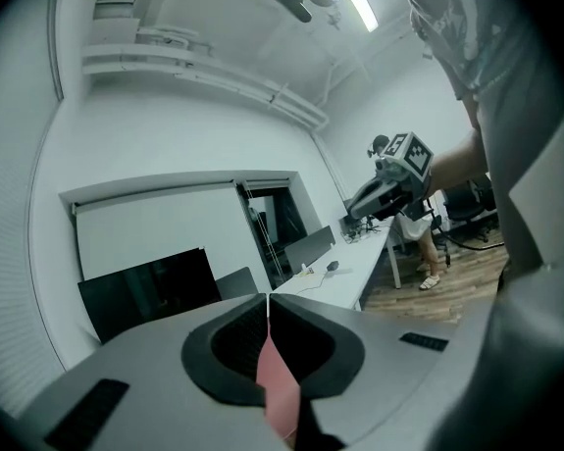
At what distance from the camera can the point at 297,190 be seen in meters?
1.90

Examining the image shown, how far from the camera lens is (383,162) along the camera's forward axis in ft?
0.84

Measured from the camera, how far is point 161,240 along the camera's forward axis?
0.80 metres

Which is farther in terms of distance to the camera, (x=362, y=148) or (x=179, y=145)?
(x=362, y=148)

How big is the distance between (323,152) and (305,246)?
7.040 feet

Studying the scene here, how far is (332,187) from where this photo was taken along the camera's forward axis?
96.65 inches

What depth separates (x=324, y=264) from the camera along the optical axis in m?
1.24

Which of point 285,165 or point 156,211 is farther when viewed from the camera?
point 285,165

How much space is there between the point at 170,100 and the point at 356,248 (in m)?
2.28

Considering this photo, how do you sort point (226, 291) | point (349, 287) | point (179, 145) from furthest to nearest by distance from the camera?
point (179, 145)
point (226, 291)
point (349, 287)

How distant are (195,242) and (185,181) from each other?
0.48 m

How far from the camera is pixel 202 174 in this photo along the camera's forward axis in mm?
1013

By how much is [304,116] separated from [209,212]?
2267 millimetres

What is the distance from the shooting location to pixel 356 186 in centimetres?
265.8

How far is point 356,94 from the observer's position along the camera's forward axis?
2112mm

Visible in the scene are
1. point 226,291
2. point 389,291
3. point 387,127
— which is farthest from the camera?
point 387,127

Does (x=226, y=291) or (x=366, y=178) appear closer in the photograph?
(x=226, y=291)

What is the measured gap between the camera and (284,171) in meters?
1.69

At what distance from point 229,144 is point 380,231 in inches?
70.46

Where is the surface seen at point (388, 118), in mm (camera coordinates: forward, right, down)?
(1934, 1894, -1831)

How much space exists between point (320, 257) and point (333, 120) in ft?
9.08

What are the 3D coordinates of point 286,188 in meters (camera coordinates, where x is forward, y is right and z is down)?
(1.968, 0.070, -0.499)

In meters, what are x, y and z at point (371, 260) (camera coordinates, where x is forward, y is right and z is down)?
(0.916, 0.602, 0.235)
